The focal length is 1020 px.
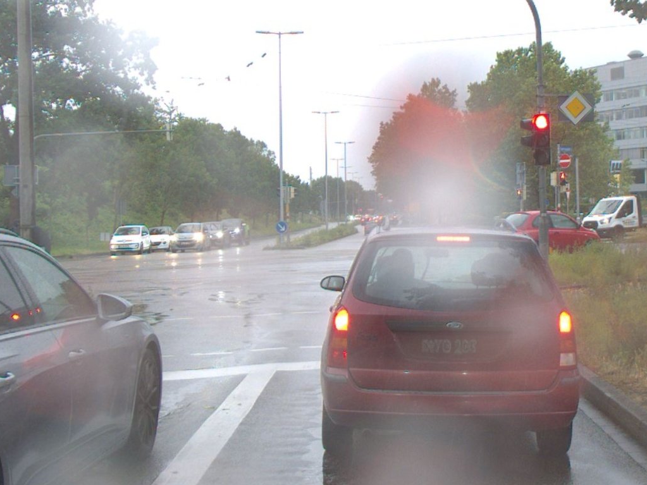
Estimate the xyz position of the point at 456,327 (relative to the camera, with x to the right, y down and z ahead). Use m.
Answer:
(0.79, 0.48, 6.05)

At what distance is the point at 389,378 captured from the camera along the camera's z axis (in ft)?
19.9

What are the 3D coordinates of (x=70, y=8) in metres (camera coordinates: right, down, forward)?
(-16.13, -14.28, 66.79)

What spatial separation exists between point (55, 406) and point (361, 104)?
2.47m

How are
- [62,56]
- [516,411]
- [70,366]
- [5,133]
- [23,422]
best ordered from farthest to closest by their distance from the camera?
[5,133] → [62,56] → [23,422] → [516,411] → [70,366]

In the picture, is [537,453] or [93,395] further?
[537,453]

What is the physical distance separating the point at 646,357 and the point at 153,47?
59.8m

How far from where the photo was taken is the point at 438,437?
5.96 meters

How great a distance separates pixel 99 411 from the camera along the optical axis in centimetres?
552

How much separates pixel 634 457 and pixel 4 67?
199 feet

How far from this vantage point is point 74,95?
62.6m

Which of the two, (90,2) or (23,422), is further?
(90,2)

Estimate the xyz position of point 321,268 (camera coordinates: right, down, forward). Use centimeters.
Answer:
(-1, 15, 617)

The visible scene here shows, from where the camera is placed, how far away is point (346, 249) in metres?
6.17

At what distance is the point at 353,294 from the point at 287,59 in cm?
4555

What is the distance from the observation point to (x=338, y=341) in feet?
20.2

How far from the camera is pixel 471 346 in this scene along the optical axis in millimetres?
6037

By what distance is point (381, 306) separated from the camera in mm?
6077

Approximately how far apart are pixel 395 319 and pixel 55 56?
65.5 metres

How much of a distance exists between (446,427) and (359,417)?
20.5 inches

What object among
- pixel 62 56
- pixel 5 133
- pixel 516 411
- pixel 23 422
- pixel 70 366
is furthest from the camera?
pixel 5 133

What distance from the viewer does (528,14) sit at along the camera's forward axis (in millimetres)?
16423

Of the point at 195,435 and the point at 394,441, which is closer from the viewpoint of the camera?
the point at 394,441
